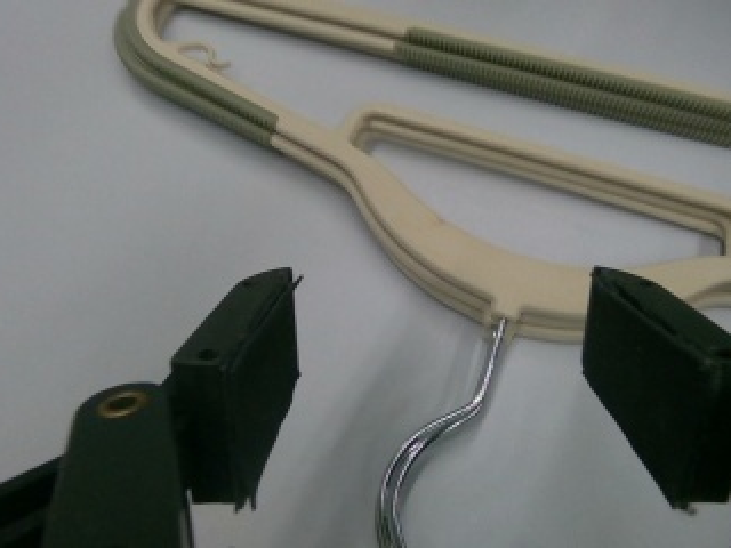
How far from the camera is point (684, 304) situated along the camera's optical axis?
7.9 centimetres

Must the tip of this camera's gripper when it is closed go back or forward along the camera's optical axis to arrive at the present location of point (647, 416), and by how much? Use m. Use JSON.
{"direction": "back", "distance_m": 0.037}

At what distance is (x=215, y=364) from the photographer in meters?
0.070

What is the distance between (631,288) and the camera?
86 mm

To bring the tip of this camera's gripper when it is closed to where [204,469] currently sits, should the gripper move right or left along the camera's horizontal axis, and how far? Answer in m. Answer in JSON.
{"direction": "left", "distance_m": 0.039}

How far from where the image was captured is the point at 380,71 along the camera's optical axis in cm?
22.8

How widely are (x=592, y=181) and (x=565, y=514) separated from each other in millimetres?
120

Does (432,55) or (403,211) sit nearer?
(403,211)

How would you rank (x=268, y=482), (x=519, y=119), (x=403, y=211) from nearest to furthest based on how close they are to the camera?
(x=268, y=482)
(x=403, y=211)
(x=519, y=119)

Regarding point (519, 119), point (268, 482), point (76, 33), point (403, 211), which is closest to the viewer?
point (268, 482)

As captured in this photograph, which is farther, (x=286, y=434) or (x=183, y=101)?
(x=183, y=101)

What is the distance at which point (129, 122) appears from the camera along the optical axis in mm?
214

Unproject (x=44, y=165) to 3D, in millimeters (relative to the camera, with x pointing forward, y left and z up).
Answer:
(202, 127, 43)

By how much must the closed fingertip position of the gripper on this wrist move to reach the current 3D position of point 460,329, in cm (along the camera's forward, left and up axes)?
(4.8, -1.6, -1.1)

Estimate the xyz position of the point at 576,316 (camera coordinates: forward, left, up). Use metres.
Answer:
(0.154, -0.067, -0.013)

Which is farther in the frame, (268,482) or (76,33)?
(76,33)

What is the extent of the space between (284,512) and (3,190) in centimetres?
16.3

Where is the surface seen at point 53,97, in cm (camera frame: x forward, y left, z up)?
(22.3, 13.6, 7.7)

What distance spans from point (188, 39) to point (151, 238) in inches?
4.59

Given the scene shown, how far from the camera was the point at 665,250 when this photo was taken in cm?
17.5

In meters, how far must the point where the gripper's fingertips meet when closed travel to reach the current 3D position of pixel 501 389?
0.054

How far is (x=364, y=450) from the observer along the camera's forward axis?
0.467 feet

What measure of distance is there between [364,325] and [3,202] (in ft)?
0.479

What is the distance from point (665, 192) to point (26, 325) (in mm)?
228

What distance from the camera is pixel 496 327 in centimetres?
15.7

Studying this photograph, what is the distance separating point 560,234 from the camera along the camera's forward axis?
0.179 m
